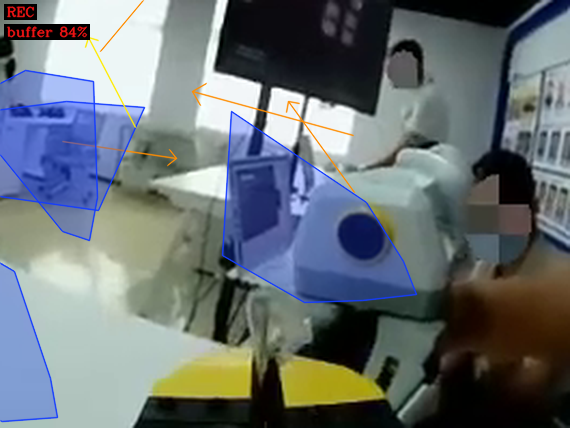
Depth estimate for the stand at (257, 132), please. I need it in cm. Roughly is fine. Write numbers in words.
one hundred six centimetres
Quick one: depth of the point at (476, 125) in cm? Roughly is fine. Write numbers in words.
four hundred thirty-nine centimetres
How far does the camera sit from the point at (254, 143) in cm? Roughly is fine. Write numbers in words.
one hundred six centimetres
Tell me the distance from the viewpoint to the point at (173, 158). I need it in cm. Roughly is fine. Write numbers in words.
four hundred seventy-eight centimetres
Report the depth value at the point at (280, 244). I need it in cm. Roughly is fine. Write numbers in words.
one hundred fifteen centimetres
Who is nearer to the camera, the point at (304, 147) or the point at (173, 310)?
the point at (304, 147)
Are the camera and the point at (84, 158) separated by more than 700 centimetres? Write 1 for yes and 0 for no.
0
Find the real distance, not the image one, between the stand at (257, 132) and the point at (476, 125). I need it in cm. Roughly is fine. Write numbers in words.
three hundred ninety-eight centimetres
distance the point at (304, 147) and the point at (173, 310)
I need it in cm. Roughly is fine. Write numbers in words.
one hundred twenty-one centimetres
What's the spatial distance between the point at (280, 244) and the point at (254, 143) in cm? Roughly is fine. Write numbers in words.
twenty-six centimetres
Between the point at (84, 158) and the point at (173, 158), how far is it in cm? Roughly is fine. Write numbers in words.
ninety-six centimetres
